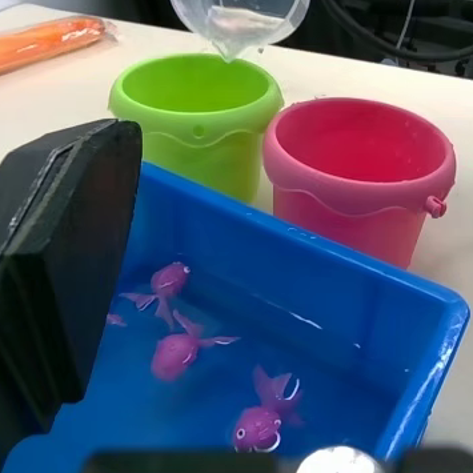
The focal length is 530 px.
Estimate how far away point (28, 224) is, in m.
0.06
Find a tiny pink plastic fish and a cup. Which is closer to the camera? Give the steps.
Tiny pink plastic fish: pixel (175, 355), depth ≈ 24.8 cm
Cup: pixel (359, 168), depth ≈ 35.3 cm
Depths: 24.8 < 35.3
Answer: tiny pink plastic fish
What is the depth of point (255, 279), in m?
0.26
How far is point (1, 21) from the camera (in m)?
0.72
